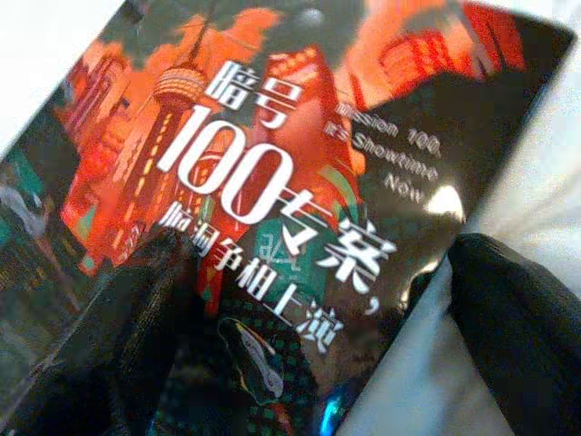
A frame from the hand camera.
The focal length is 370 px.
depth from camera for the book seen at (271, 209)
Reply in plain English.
9.8 centimetres from the camera.
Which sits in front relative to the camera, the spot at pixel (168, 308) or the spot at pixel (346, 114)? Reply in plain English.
The closer one is the spot at pixel (168, 308).
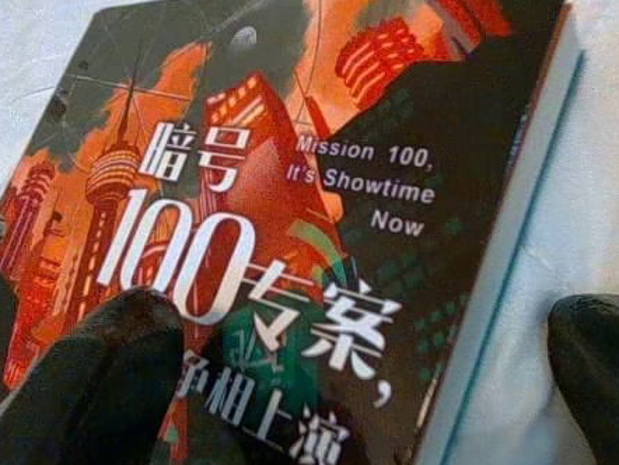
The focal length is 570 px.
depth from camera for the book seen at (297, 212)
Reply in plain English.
11.0 centimetres from the camera.
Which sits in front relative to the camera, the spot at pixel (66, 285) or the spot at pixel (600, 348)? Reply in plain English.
The closer one is the spot at pixel (600, 348).
